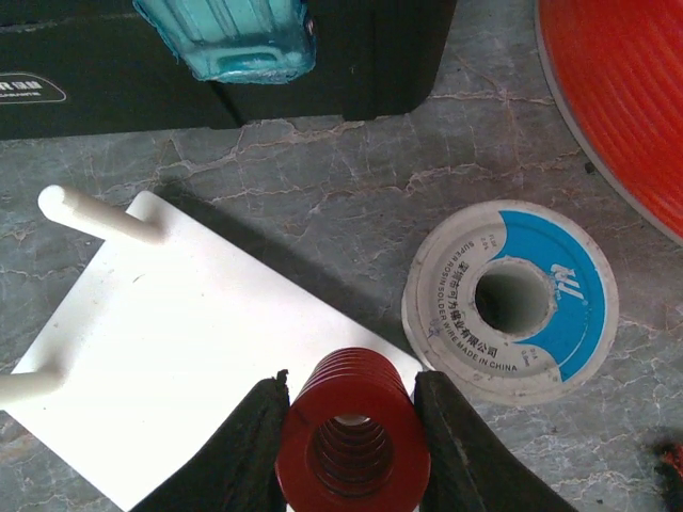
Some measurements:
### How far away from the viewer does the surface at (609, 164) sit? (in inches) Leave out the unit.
7.3

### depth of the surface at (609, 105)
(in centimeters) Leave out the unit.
17.0

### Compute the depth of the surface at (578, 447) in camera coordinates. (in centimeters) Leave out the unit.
17.3

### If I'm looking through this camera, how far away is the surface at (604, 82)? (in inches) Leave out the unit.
6.6

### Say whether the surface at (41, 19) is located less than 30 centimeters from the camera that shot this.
Yes.

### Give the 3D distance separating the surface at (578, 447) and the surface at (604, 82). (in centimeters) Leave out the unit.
15.2

